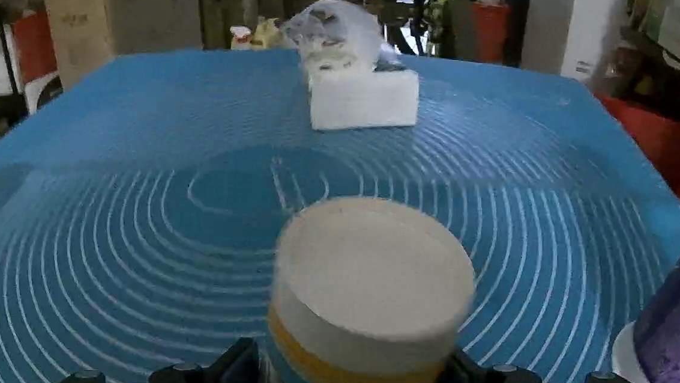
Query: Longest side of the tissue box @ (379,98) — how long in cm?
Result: roughly 9.0 cm
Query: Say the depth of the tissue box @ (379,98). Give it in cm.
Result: roughly 35.9 cm
